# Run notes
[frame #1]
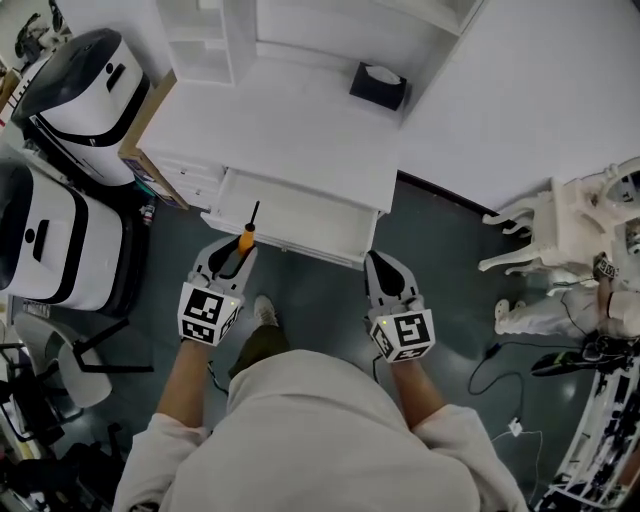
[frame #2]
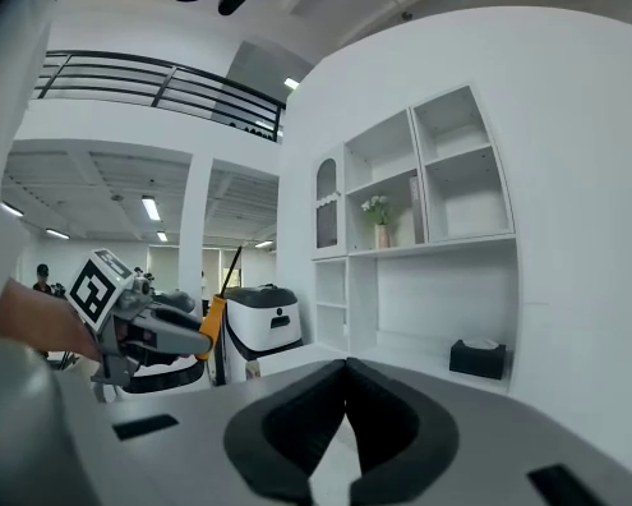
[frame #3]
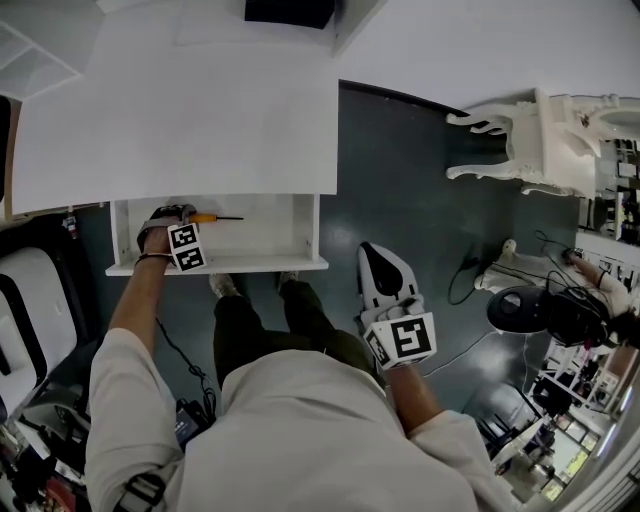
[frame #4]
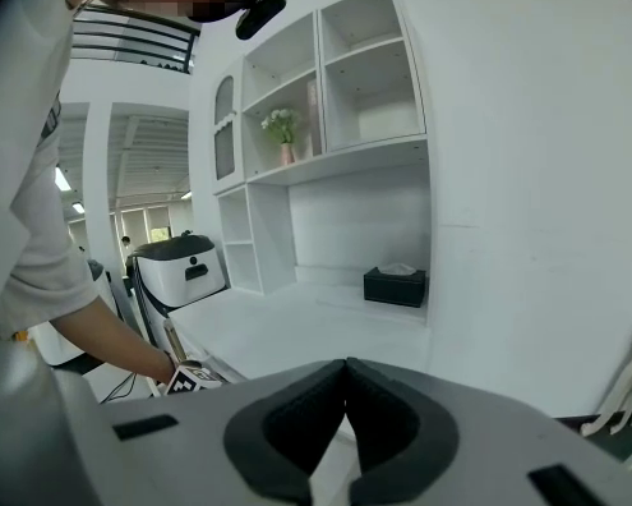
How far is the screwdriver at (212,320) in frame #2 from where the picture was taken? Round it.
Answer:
24 centimeters
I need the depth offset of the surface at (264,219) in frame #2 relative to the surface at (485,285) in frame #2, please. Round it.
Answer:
355 centimeters
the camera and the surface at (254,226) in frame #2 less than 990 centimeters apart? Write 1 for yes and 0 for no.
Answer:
1
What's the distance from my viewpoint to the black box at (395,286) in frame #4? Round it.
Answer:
59 centimeters
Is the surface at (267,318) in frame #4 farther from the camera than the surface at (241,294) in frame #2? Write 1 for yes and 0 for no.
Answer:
0
